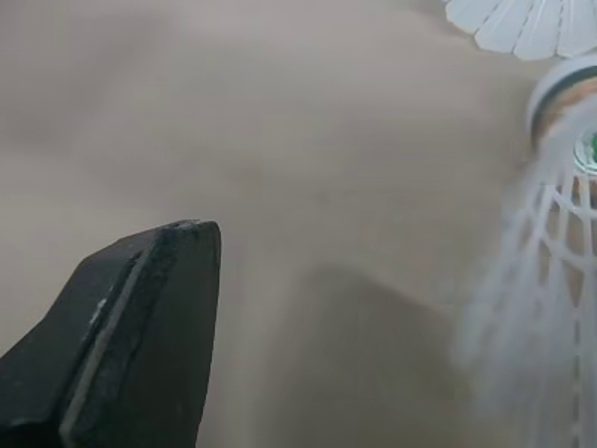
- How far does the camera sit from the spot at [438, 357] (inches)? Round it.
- About 4 in.
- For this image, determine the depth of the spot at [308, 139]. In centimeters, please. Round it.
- Close to 13 cm.
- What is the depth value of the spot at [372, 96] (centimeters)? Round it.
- 14 cm, roughly.
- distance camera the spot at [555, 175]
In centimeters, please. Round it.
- I'd estimate 12 cm.
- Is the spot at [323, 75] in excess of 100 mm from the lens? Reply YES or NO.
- YES.
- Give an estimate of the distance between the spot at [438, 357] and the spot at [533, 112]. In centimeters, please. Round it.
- My estimate is 6 cm.
